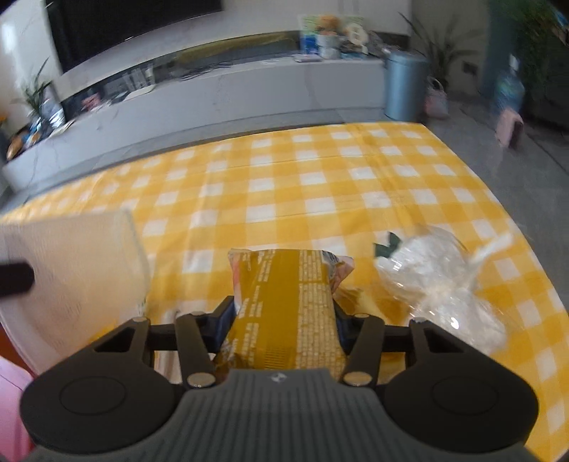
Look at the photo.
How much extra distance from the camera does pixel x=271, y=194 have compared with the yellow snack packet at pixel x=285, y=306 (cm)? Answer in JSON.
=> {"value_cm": 19.6}
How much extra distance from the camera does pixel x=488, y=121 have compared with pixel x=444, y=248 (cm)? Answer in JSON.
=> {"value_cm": 115.5}
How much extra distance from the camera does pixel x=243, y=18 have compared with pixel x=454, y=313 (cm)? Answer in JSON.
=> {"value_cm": 103.4}
